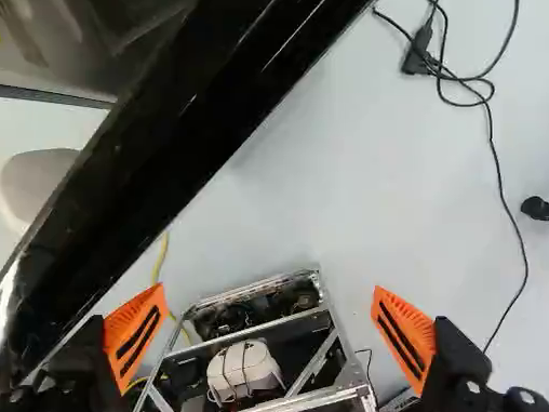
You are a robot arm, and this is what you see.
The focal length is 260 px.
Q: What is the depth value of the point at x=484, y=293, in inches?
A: 41.8 in
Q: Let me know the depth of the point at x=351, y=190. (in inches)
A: 36.4 in
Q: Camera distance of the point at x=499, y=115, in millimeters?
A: 883 mm
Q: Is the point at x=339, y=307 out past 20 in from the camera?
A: yes
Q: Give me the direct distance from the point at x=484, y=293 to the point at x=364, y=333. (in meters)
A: 0.524 m
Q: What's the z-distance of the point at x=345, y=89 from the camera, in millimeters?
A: 847 mm
